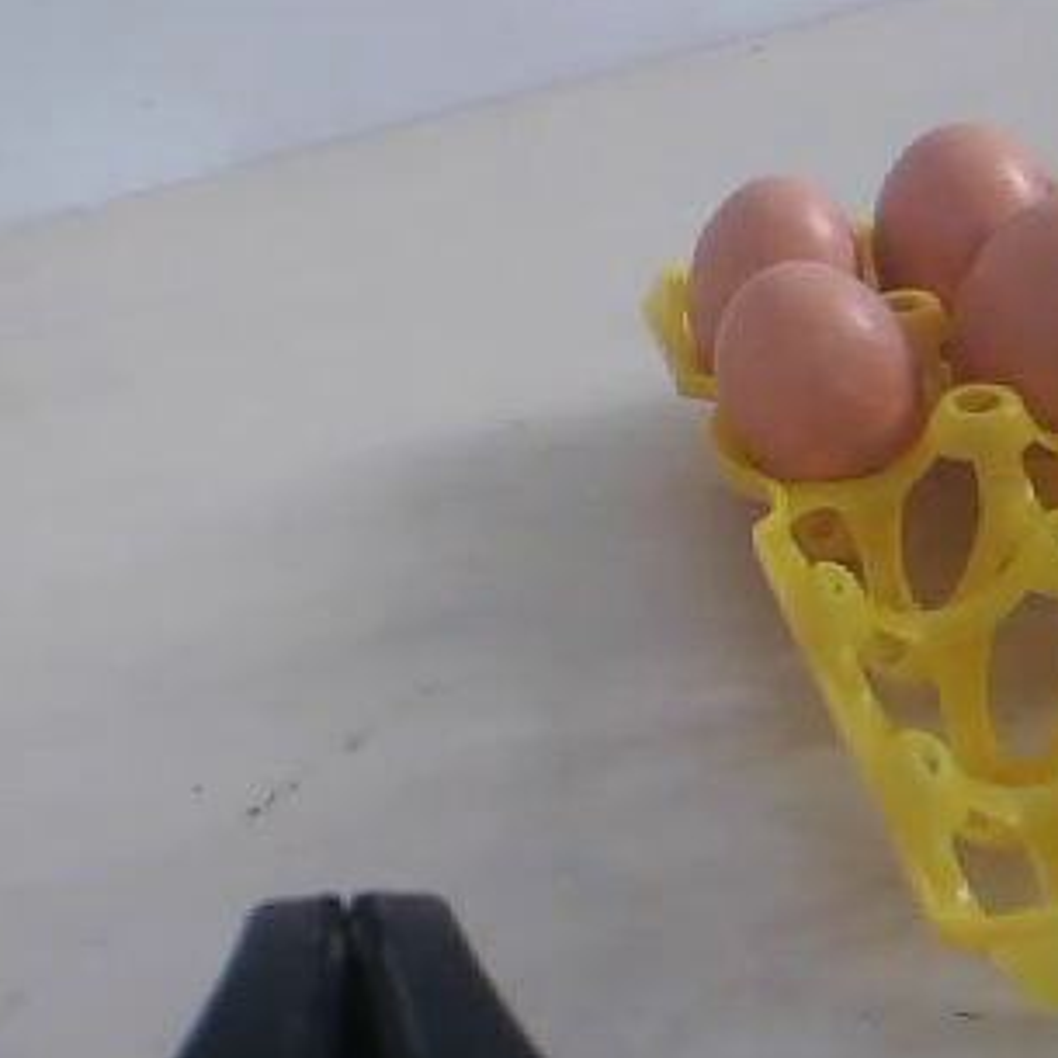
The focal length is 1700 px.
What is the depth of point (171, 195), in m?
0.666
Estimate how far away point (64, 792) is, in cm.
38.9
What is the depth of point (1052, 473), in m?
0.364
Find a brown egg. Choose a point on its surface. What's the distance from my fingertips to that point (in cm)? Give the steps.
Where the fingertips would meet: at (346, 1023), depth ≈ 12.0 cm
Brown egg: at (820, 376), depth ≈ 35.5 cm
Forward = object depth - fingertip depth = 35.5 - 12.0 = 23.5 cm
Right of the fingertips ≈ 10.2 cm
Down from the fingertips ≈ -7.2 cm
Total distance = sqrt(forward^2 + right^2 + down^2) = sqrt(23.5^2 + 10.2^2 + (-7.2)^2) = 26.6 cm
